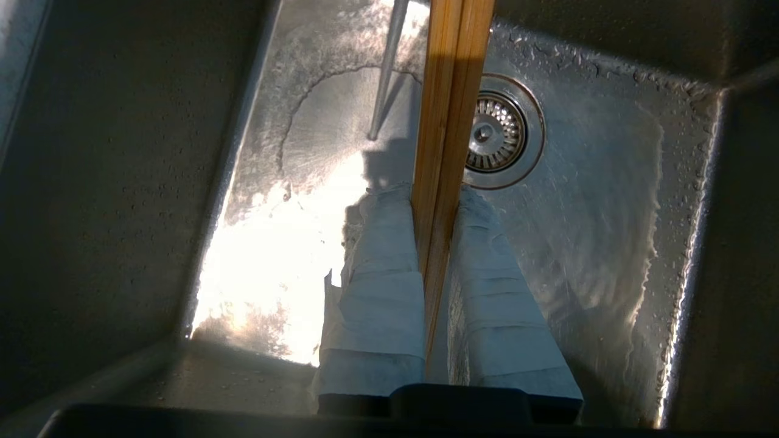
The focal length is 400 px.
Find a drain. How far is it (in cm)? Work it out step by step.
Pixel: (507, 131)
Edge pixels: (498, 188), (516, 82)
Size in pixels = √((516 − 498)² + (188 − 82)²) = 108 px
Actual size ≈ 11.4 cm
Depth = focal length × actual size / size in pixels = 400 × 11.4 / 108 = 42.2 cm
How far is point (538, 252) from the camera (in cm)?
39.9
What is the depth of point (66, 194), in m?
0.200
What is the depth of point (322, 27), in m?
0.394
